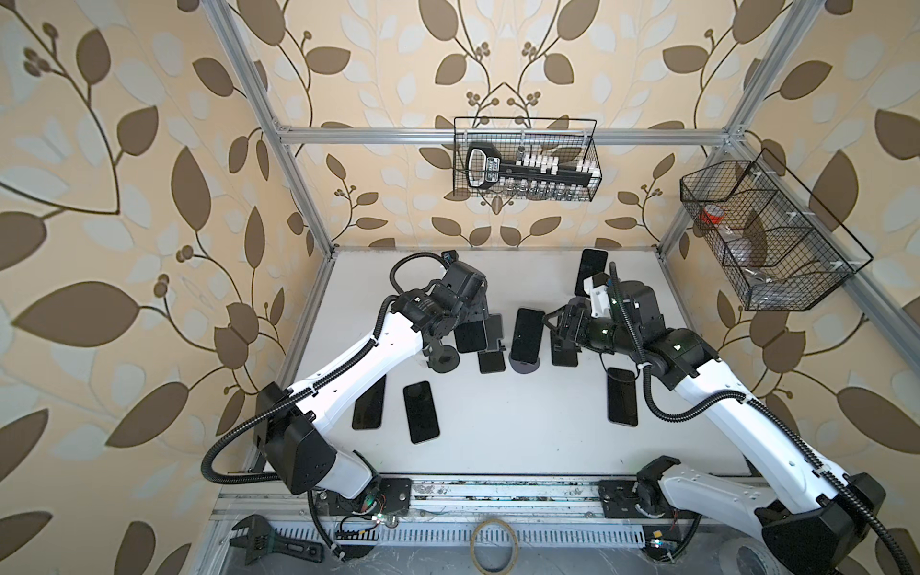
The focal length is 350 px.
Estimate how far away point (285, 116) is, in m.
0.92
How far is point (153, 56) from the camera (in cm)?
61.5
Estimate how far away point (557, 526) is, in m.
0.72
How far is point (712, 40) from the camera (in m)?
0.78
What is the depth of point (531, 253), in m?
1.22
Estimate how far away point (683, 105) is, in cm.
89.1
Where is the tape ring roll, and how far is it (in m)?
(494, 520), 0.734 m
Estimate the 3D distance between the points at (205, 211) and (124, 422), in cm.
41.0
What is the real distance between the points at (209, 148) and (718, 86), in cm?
115.8
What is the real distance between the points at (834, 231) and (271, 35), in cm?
123.3
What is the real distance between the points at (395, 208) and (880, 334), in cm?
112.0
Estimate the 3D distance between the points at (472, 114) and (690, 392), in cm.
78.2
